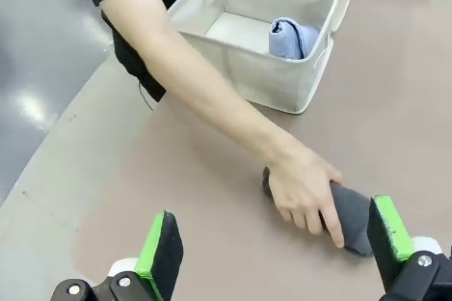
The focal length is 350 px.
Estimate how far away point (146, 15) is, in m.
0.503
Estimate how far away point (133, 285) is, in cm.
9.0
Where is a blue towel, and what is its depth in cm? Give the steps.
Pixel: (292, 40)
Edge pixels: (287, 58), (296, 22)
Apparent span = √((296 − 287)² + (58 − 22)²) = 37 px
Real span ≈ 5.7 cm
Distance = focal length × real span / apparent span = 350 × 5.7 / 37 = 53.9 cm
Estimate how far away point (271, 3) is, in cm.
72.2
